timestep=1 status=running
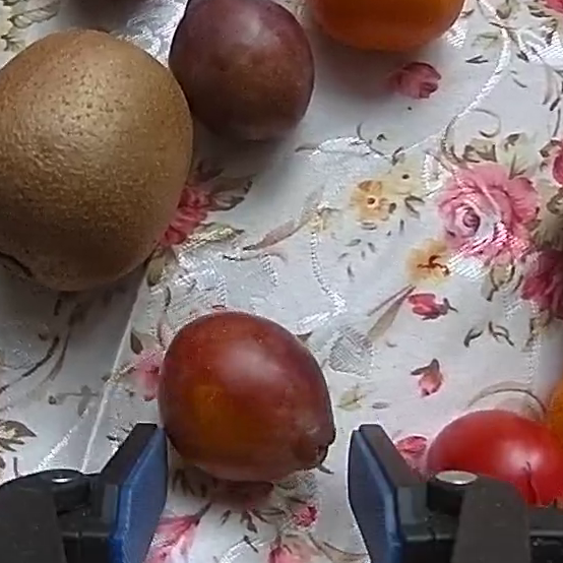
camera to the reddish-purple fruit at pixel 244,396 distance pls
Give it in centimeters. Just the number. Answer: 14.9
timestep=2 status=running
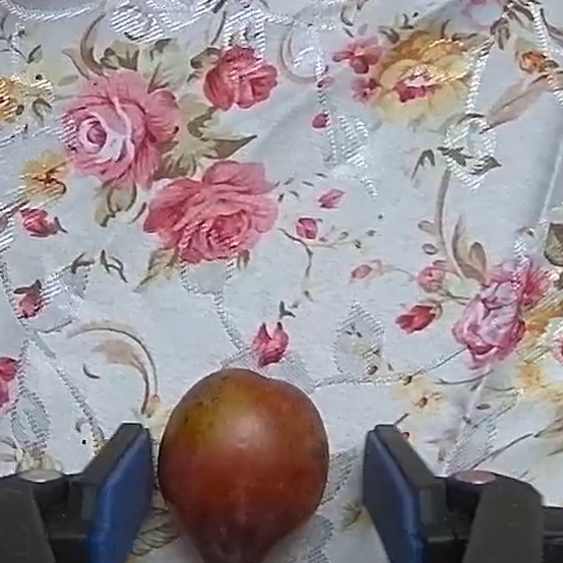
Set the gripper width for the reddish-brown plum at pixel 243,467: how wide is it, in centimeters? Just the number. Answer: 3.7
